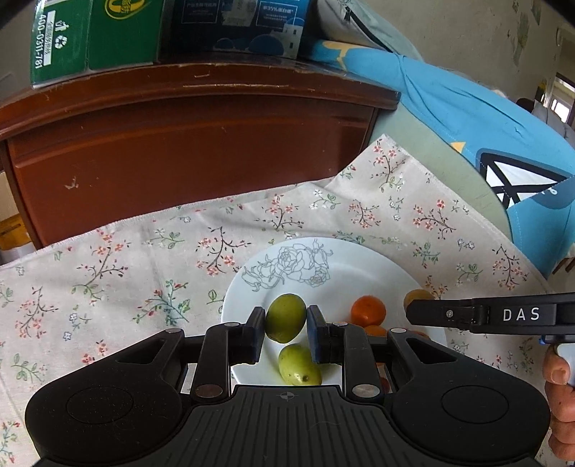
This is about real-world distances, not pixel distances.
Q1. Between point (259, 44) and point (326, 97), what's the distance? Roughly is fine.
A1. 23cm

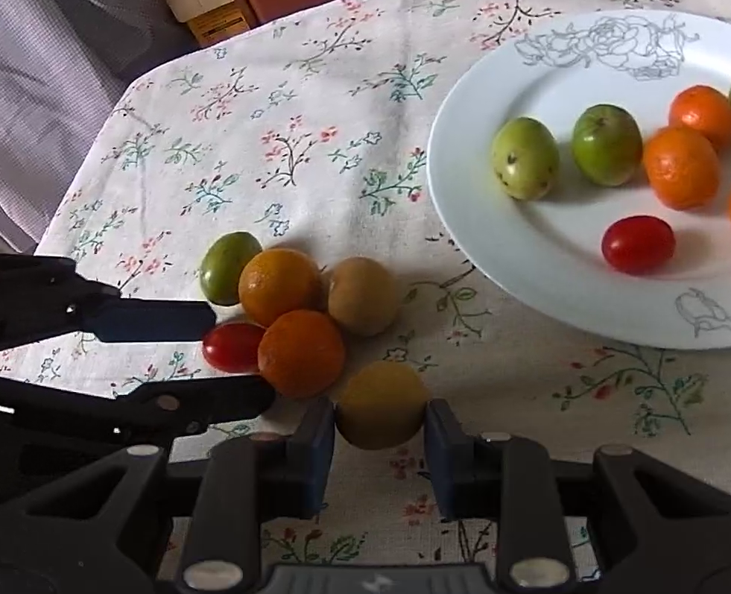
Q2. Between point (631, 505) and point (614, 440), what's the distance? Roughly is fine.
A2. 10cm

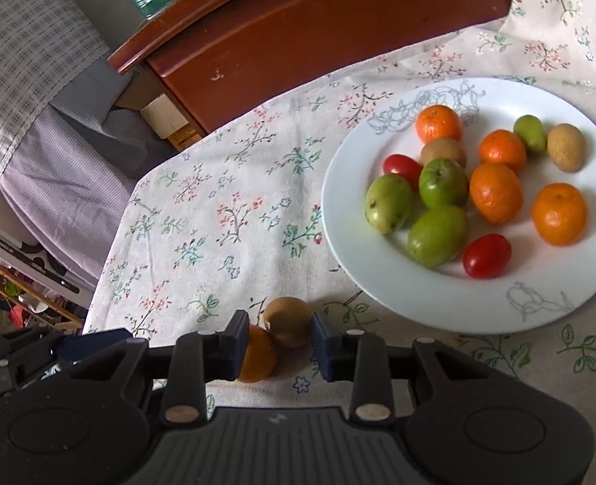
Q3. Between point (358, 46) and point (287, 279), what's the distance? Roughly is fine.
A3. 25cm

